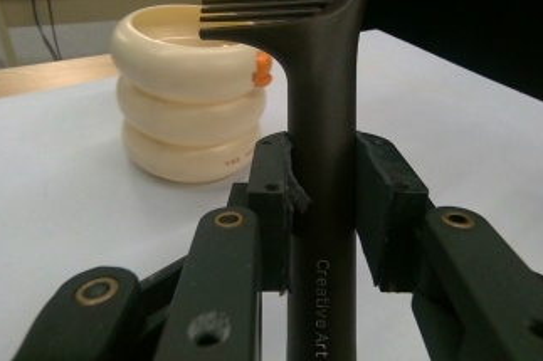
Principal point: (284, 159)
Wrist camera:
1. Provide the 3D position vector of the comb in the camera's frame, axes x right, y down, z forward, in centimetres.
[0.0, -3.8, 8.8]
